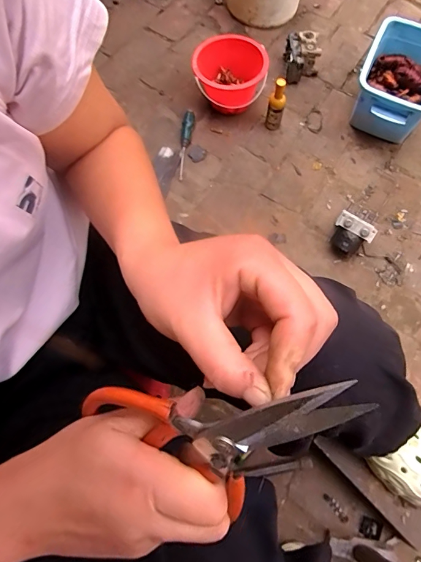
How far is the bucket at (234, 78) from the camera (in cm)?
100.6
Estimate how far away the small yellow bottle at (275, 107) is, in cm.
96.0
